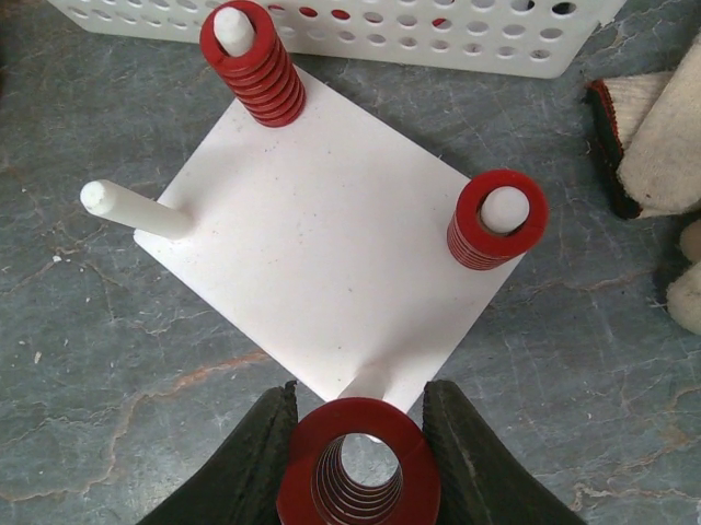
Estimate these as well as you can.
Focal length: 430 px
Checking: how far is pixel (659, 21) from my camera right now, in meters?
0.203 m
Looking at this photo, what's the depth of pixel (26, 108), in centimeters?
24.9 cm
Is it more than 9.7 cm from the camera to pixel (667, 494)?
yes
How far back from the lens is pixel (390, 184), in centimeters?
19.7 cm
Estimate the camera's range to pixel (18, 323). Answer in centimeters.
23.2 cm
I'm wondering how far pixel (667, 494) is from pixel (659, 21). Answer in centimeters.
21.7 cm
